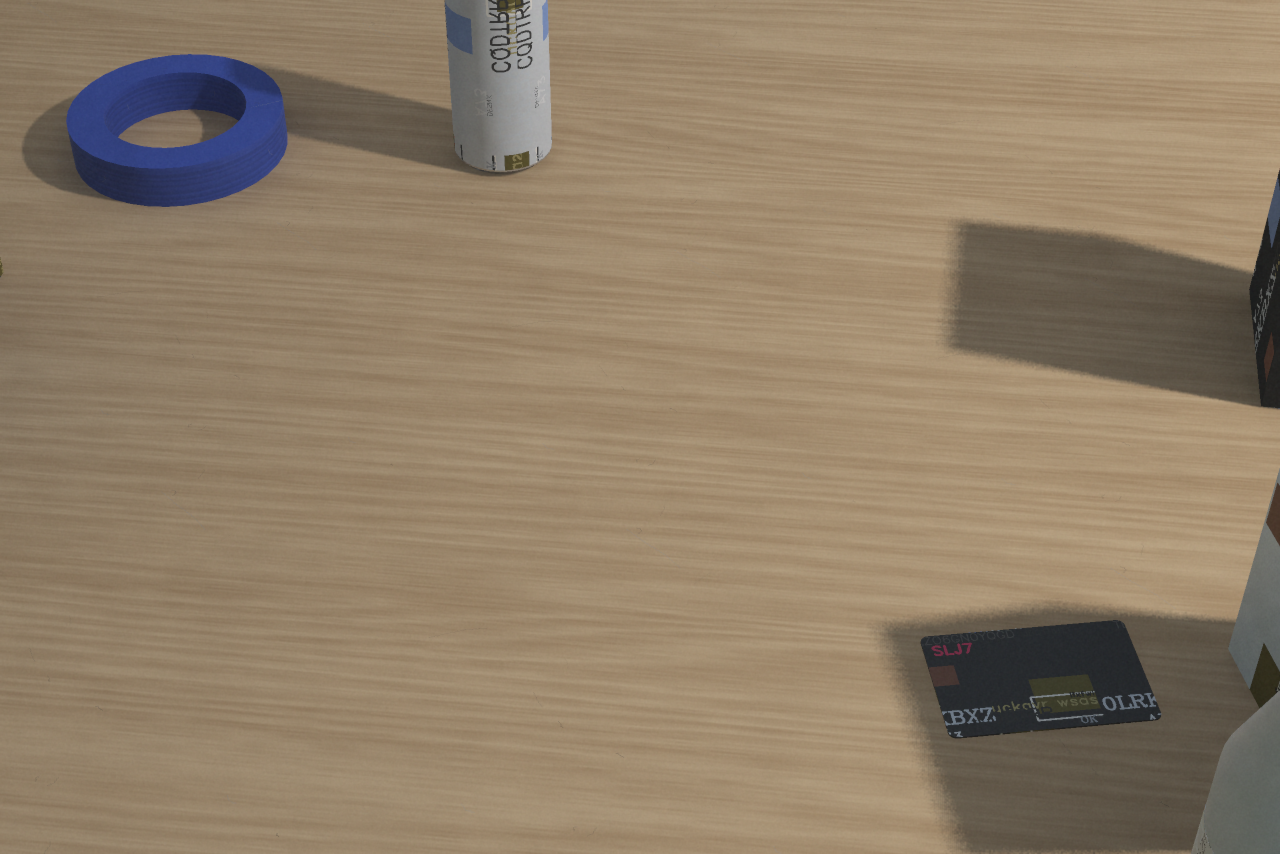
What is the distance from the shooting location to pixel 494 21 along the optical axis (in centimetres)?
101.6

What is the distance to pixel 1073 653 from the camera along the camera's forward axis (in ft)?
2.684

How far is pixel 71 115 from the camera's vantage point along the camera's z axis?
42.50 inches

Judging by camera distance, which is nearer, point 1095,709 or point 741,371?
point 1095,709

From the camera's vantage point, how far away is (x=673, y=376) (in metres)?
0.953

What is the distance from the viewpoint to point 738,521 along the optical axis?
0.878m

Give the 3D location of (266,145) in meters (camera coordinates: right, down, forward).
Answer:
(-0.199, -0.150, 1.071)

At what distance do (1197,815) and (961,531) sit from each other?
169 millimetres

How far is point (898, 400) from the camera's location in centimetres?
94.0

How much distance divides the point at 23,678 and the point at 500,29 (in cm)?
41.0

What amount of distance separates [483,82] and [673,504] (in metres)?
0.280

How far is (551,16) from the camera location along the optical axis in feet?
3.967

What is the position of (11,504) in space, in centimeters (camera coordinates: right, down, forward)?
(-27.6, 3.4, 88.4)

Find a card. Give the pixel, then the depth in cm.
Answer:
[1038, 679], 80.7 cm

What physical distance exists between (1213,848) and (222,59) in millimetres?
739

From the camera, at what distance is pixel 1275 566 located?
2.520 feet

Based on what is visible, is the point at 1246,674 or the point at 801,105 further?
the point at 801,105

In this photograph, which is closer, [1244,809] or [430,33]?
[1244,809]
